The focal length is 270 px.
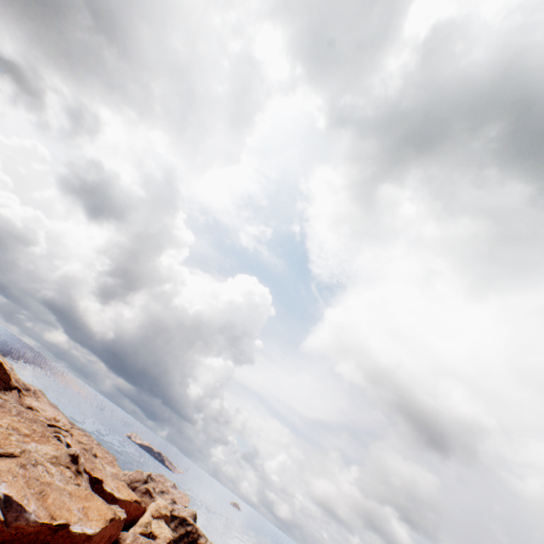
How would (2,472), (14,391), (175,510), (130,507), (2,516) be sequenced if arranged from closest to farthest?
1. (2,516)
2. (2,472)
3. (130,507)
4. (14,391)
5. (175,510)

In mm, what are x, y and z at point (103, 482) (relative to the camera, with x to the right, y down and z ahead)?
(-37064, 46213, 59750)

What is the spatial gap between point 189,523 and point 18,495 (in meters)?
62.9

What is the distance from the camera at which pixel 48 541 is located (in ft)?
105

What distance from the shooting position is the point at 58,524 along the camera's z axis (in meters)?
31.8

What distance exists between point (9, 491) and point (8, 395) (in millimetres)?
49713

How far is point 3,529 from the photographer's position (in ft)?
90.4

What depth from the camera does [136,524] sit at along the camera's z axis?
60.7 m

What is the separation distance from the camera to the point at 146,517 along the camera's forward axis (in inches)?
2489

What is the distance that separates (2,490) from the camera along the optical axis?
28531mm

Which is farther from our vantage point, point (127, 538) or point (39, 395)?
point (39, 395)

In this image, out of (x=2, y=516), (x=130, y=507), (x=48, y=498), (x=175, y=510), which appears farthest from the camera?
(x=175, y=510)

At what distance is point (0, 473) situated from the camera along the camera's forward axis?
30422 mm

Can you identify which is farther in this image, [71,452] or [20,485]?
[71,452]

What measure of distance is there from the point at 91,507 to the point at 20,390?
4892cm

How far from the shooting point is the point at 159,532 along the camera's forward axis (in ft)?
206

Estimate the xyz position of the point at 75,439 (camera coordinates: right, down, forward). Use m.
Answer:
(-45.69, 38.98, 63.16)

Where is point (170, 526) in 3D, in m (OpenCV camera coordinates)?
(-27.31, 68.44, 73.12)

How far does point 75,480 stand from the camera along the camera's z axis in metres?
48.9

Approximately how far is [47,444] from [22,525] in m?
29.8

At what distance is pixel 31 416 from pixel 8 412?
5.36 metres

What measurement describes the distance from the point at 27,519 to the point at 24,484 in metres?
6.74

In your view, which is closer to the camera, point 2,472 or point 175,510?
point 2,472
